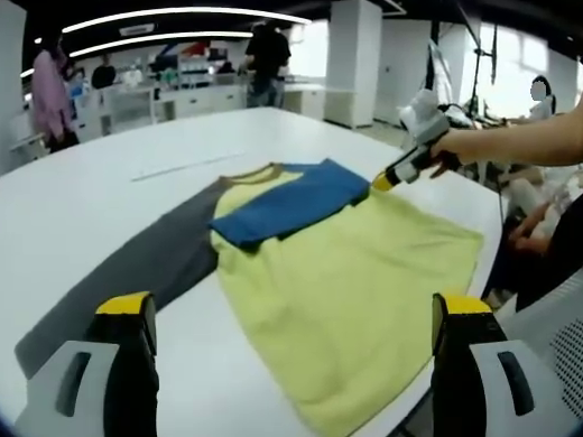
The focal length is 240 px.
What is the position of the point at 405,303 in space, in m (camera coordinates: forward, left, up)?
(0.230, -0.124, -0.096)

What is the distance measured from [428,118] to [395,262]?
226 millimetres

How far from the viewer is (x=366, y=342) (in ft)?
0.639

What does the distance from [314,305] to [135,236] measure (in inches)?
10.35

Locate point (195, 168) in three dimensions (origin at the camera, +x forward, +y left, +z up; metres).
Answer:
(0.492, 0.214, 0.108)

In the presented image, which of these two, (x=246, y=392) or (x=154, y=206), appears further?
(x=154, y=206)

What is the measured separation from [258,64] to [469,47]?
4.039 metres

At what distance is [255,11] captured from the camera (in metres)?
3.791

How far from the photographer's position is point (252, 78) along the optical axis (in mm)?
2145

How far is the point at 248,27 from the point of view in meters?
4.805

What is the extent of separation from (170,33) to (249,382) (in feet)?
22.848

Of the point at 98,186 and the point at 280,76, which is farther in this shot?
the point at 280,76

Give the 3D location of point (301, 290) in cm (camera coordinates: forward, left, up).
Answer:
(24.5, -1.0, -7.7)

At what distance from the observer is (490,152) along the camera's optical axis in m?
0.262

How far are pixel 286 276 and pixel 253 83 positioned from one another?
95.79 inches

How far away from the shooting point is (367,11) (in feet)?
10.022

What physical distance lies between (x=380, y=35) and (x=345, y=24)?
779 millimetres

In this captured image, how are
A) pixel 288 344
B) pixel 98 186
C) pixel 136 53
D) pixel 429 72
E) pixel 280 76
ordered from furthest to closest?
pixel 136 53, pixel 280 76, pixel 429 72, pixel 98 186, pixel 288 344

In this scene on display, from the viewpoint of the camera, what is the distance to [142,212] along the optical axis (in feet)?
1.131

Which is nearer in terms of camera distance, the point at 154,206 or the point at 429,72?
the point at 154,206

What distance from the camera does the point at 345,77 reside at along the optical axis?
387.7cm

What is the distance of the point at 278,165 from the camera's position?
500 millimetres

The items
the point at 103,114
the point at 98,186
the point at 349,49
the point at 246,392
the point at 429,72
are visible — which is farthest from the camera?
the point at 349,49
